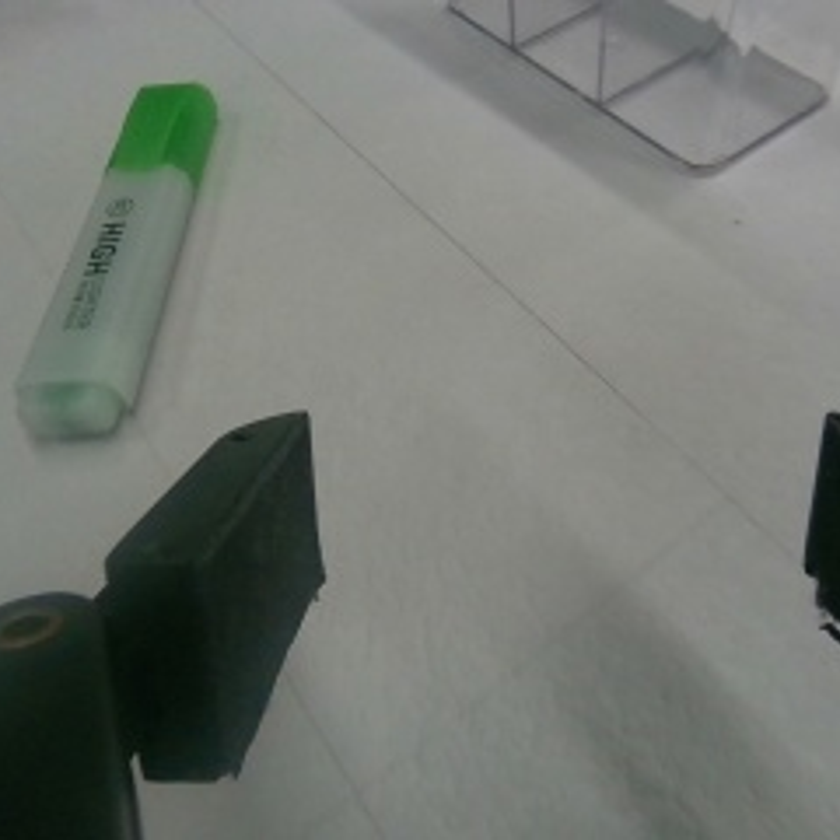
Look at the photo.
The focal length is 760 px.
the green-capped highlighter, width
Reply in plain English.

The physical width of the green-capped highlighter comes out to 2.4 cm.

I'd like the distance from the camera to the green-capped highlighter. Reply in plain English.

The camera depth at the green-capped highlighter is 17.6 cm.

